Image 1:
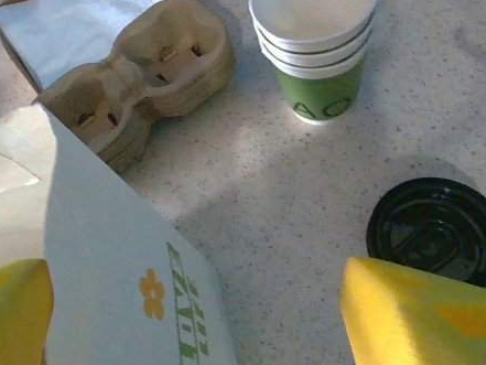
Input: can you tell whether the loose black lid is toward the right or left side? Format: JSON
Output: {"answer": "right"}
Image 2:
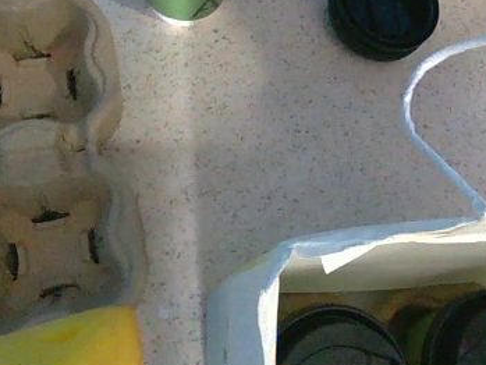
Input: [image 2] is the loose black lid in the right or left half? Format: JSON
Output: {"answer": "right"}
